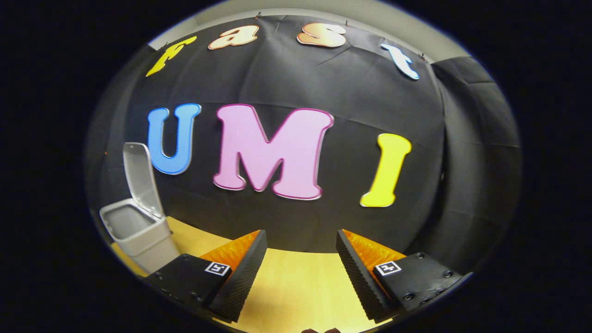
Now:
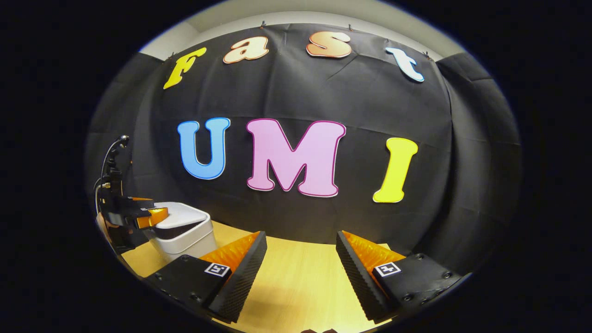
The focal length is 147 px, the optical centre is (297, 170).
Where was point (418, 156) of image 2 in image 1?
[411, 155]
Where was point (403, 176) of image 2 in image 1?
[394, 177]
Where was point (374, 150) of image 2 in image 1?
[364, 147]
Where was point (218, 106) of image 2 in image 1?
[192, 91]
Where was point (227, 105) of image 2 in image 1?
[201, 90]
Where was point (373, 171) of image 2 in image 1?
[361, 170]
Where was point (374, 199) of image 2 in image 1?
[362, 202]
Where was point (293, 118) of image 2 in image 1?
[272, 104]
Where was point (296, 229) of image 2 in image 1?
[270, 235]
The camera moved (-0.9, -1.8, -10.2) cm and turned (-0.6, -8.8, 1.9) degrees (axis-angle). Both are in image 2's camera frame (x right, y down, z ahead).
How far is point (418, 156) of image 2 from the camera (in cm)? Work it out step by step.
In image 1: (411, 155)
Lens distortion: too large to triangulate
Estimated depth ~ 52.8 cm
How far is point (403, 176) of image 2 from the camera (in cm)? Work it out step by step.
In image 1: (394, 177)
Lens distortion: too large to triangulate
Estimated depth ~ 55.8 cm
